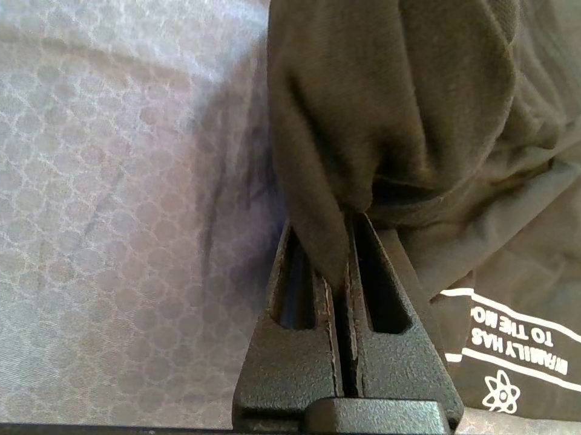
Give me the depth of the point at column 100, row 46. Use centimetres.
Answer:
13.2 centimetres.
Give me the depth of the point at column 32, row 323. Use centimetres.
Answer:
11.0 centimetres.
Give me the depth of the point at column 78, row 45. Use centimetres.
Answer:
13.0 centimetres.
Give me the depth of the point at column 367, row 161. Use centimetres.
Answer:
10.8 centimetres.
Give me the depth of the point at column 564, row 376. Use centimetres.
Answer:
19.3 centimetres.
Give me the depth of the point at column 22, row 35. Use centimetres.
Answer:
12.5 centimetres.
